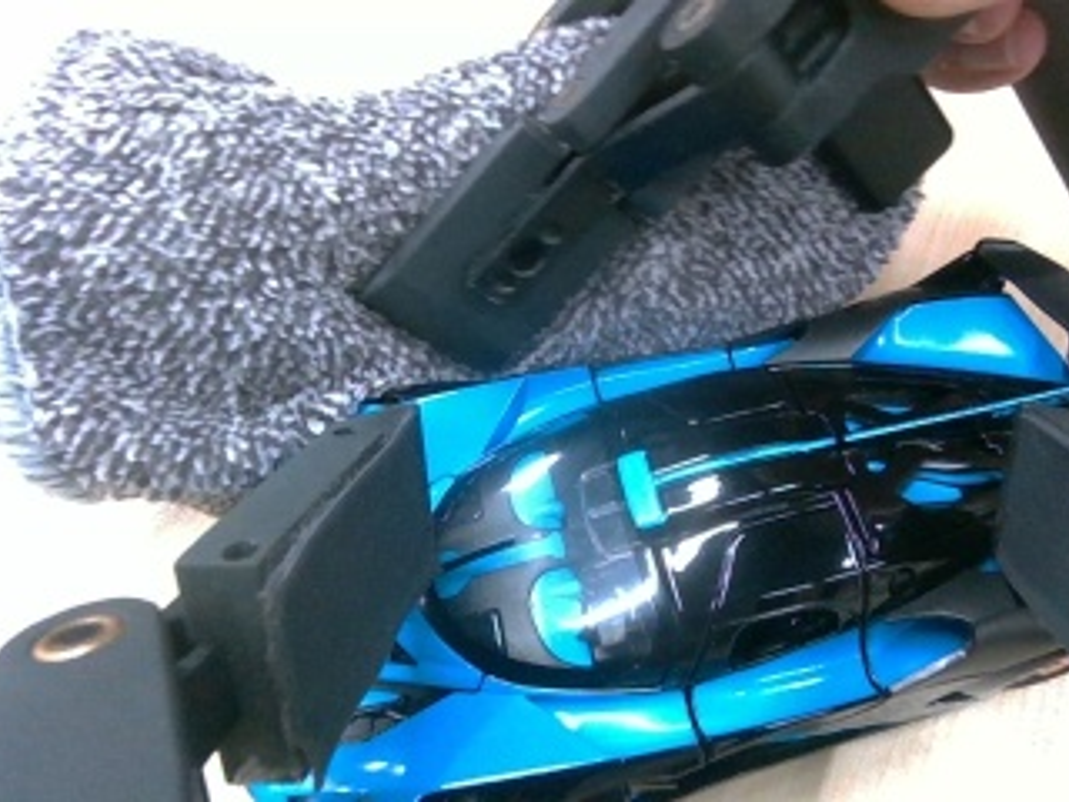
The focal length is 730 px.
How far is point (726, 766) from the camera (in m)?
0.097
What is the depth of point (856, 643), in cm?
9.5
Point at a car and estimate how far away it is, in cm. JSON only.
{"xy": [719, 596], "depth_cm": 9.3}
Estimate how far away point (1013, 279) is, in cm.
13.0
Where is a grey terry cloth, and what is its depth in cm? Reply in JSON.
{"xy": [158, 342], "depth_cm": 9.9}
